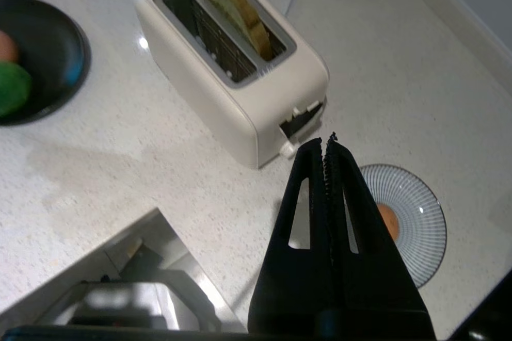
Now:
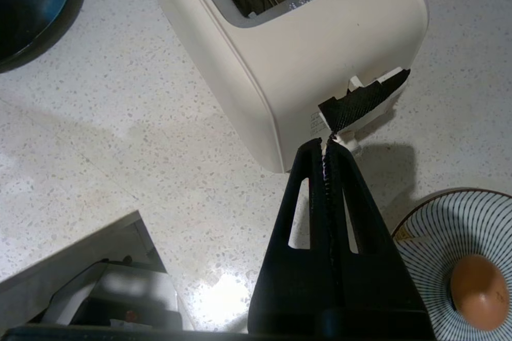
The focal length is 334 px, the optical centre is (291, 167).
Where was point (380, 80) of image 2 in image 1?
[308, 108]
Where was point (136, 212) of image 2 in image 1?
[156, 208]
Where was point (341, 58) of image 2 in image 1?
[288, 100]
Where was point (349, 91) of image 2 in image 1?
[293, 116]
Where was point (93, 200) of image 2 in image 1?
[123, 205]
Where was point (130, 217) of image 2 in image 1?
[152, 213]
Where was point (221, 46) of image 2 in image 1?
[226, 100]
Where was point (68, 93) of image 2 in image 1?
[91, 131]
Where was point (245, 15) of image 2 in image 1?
[235, 81]
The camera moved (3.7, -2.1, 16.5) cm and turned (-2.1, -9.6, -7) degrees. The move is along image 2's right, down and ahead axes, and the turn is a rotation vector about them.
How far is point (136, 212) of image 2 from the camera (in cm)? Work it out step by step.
Match in image 1: (156, 208)
Lens distortion: small
Without the rotation = (156, 208) rotated by (2.1, 9.6, 7) degrees = (215, 181)
Disparity in x = 215 − 136 = 79 px
Pixels from centre = 215 − 291 = -76 px
Depth = (focal length × move right − pixels from centre × move ahead) / disparity = (334 × 3.7 − (-76) × 16.5) / 79 = (1235.8 − (-1254)) / 79 = 2489.8 / 79 = 31.5 cm
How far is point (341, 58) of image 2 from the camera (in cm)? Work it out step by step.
Match in image 1: (288, 100)
Lens distortion: small
Without the rotation = (288, 100) rotated by (2.1, 9.6, 7) degrees = (354, 90)
Disparity in y = 90 − 58 = 32 px
Pixels from centre = 90 − 167 = -77 px
Depth = (focal length × move down − pixels from centre × move ahead) / disparity = (334 × (-2.1) − (-77) × 16.5) / 32 = (-701.4 − (-1270.5)) / 32 = 569.1 / 32 = 17.8 cm
